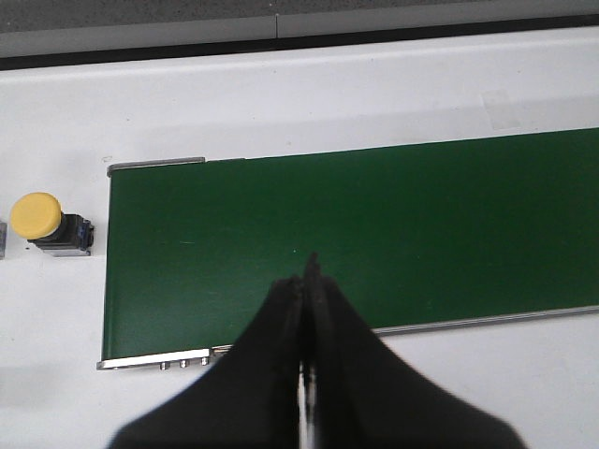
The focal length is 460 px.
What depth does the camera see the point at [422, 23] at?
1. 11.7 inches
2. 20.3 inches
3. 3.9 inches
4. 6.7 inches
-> 2
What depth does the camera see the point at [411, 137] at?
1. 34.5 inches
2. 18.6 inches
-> 2
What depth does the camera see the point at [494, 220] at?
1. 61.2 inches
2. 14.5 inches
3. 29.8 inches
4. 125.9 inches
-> 2
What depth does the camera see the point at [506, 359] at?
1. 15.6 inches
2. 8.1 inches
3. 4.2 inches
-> 1
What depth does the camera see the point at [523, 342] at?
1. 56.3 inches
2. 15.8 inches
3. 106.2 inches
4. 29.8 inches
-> 2
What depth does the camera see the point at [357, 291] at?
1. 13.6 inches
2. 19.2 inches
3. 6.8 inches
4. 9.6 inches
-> 1
